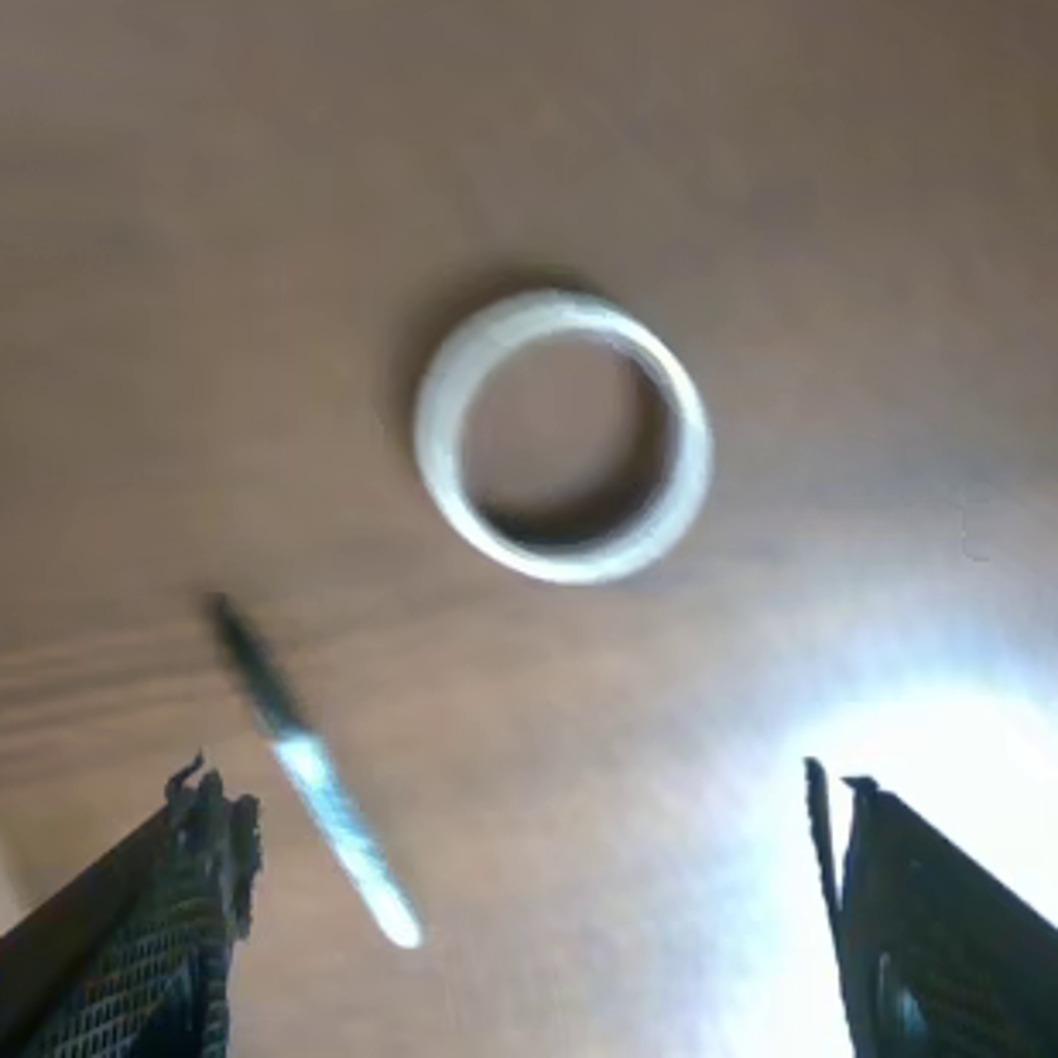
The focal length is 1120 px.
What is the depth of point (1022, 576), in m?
0.409
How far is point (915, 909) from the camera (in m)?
0.075
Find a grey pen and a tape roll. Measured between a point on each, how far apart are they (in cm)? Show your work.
Grey pen: pixel (296, 748), depth: about 38.0 cm
Tape roll: pixel (532, 320), depth: about 36.7 cm
Offset in the image plane: about 16.6 cm
Depth offset = 38.0 - 36.7 = 1.3 cm
Total distance = sqrt(offset in the image plane^2 + depth offset^2) = sqrt(16.6^2 + 1.3^2) = 16.7 cm
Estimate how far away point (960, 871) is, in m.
0.076
